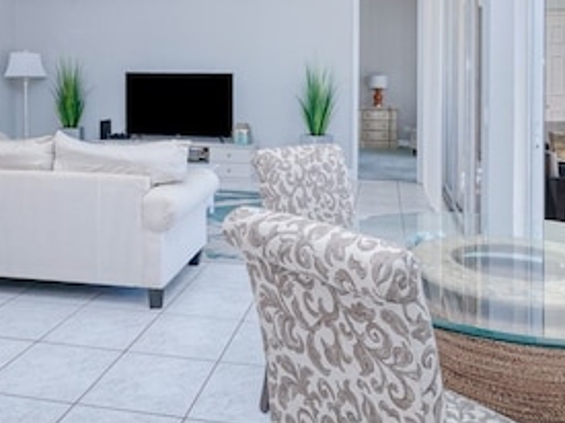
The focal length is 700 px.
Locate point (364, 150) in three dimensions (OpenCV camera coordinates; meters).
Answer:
(1.37, -1.02, 11.68)

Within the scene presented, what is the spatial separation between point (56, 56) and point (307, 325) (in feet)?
26.5

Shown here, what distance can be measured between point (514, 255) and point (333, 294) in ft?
4.13

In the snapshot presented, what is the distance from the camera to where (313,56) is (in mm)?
7958

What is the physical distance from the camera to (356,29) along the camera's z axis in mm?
7838

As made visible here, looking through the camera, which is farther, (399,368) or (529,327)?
(529,327)

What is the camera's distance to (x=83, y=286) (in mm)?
4054

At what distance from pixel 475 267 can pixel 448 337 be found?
0.27m

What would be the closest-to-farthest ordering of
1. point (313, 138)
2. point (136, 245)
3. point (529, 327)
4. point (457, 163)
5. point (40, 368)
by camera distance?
point (529, 327), point (40, 368), point (136, 245), point (457, 163), point (313, 138)

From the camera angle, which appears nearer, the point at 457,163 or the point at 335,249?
the point at 335,249

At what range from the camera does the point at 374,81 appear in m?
12.0

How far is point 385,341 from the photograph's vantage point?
1049 millimetres

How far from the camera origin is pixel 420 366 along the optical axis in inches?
40.7

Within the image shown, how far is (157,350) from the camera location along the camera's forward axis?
10.2 feet

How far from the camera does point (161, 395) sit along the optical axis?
2644mm

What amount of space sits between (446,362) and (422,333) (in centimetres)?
87

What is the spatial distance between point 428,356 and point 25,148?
10.7ft

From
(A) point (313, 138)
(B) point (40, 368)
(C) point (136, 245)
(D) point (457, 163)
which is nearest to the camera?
(B) point (40, 368)

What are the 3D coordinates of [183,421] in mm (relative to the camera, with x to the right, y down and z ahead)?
(-335, 714, 2440)

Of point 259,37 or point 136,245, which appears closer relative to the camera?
point 136,245

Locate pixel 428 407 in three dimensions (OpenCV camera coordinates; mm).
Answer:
(215, 287, 1055)

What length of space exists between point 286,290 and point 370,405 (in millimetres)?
224

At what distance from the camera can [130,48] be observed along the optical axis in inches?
328
